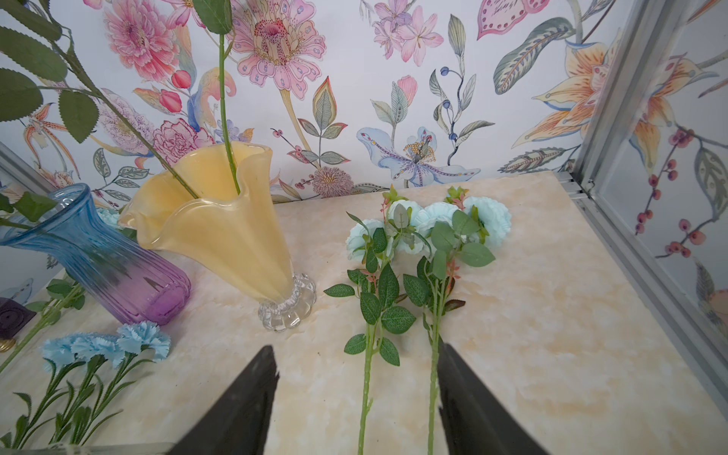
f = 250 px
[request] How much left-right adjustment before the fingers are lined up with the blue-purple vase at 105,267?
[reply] Left: 14.0 inches.
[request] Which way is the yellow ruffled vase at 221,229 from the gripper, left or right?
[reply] Left.
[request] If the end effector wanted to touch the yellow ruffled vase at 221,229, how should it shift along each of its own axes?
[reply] Left: 4.8 inches / down: 0.9 inches / forward: 5.4 inches.
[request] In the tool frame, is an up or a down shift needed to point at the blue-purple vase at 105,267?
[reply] Down.
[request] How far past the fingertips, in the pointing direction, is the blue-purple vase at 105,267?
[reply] Roughly 8.9 inches.
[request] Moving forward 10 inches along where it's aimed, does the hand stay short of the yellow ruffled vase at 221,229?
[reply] No.
